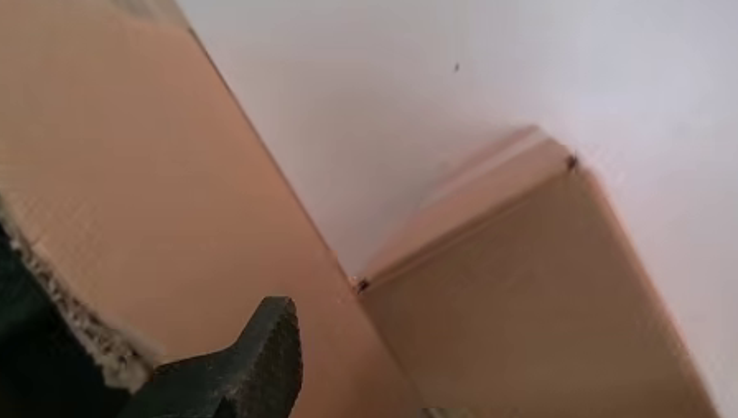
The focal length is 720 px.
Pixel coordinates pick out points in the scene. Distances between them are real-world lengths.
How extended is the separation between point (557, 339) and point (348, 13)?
26.0 centimetres

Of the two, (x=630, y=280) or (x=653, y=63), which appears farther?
(x=653, y=63)

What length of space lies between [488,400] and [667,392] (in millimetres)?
38

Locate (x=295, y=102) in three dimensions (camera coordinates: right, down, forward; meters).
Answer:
(-0.035, -0.053, 0.380)

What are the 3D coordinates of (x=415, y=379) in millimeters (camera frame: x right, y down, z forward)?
(10, 36, 150)

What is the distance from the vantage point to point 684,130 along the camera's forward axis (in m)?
0.338

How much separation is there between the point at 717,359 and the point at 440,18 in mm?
229

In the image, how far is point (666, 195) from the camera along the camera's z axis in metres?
0.346

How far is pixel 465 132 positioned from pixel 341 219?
0.080 m

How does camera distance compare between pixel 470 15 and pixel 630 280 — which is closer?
pixel 630 280

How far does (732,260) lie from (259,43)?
0.263m

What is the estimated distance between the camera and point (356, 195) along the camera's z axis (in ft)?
1.261

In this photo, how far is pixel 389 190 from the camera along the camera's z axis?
38.1cm

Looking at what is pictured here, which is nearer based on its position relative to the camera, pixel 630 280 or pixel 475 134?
pixel 630 280

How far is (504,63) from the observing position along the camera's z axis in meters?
0.356

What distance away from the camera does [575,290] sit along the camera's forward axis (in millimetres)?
138

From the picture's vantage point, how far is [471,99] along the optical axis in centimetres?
36.3

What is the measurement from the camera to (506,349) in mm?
144

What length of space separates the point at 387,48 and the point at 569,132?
0.099 metres

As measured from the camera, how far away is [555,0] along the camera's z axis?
1.131ft

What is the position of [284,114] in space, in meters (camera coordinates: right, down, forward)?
(-0.041, -0.047, 0.381)
